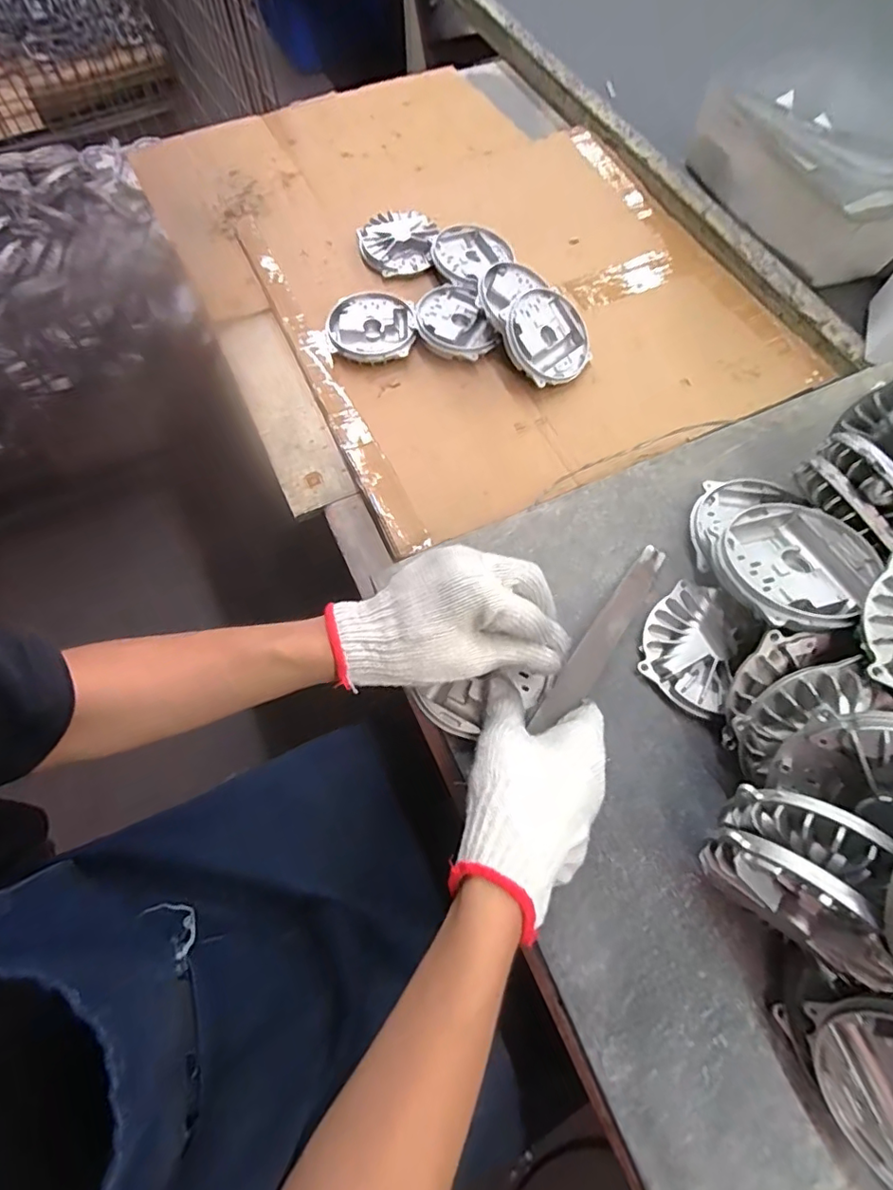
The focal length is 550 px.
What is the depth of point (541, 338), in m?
0.631
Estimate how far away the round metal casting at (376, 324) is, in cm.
67.3
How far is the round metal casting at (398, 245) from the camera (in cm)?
72.7
